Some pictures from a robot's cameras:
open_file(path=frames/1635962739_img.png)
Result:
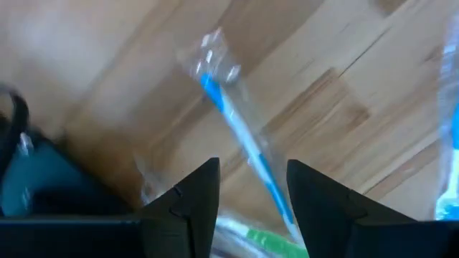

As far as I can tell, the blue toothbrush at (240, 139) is 161 millimetres from the camera.
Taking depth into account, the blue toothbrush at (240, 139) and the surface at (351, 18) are 102 millimetres apart.
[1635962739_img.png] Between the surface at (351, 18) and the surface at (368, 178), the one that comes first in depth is the surface at (351, 18).
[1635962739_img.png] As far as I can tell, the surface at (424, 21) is 139 millimetres from the camera.
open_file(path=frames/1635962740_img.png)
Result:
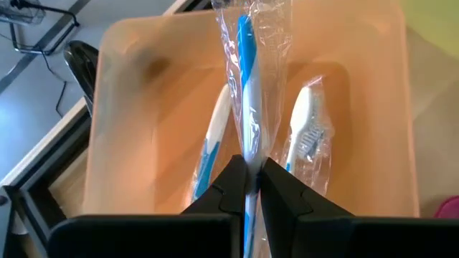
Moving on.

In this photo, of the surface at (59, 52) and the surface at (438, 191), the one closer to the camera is the surface at (438, 191).
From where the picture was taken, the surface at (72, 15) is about 1420 millimetres away.
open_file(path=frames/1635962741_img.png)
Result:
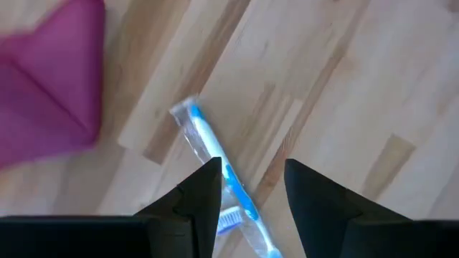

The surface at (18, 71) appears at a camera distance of 183 millimetres.
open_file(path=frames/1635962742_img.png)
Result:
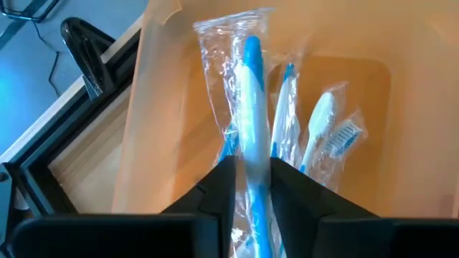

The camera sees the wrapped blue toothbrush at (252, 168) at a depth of 96 millimetres.
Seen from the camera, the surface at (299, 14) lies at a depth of 199 millimetres.
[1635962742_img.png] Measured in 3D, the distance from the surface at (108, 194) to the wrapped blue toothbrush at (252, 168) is 186 millimetres.
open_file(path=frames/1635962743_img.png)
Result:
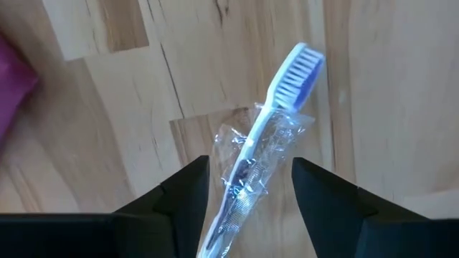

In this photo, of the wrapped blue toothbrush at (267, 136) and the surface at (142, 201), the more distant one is the wrapped blue toothbrush at (267, 136).
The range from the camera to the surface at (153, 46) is 119 millimetres.
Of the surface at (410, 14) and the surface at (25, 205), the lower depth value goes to the surface at (410, 14).
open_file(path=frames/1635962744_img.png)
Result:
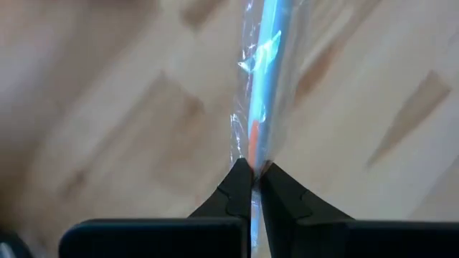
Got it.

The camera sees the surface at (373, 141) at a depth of 227 millimetres.
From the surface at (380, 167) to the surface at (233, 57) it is 182 millimetres.
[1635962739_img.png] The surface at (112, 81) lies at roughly 150 millimetres from the camera.
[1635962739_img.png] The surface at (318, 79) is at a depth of 150 millimetres.
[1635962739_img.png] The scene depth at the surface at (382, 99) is 153 millimetres.
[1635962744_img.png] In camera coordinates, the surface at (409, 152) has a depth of 236 millimetres.
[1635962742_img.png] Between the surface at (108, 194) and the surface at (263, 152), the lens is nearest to the surface at (263, 152).
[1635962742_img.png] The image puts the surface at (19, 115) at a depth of 1352 millimetres.
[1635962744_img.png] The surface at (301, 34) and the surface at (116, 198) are 210 millimetres apart.
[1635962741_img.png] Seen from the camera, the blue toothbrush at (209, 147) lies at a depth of 216 millimetres.
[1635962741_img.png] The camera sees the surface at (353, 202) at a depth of 65 millimetres.
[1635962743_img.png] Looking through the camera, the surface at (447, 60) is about 126 millimetres away.
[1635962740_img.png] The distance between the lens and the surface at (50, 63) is 1444 millimetres.
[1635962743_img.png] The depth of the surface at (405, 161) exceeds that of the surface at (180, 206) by 78 millimetres.
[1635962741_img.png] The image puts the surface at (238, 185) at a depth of 223 millimetres.
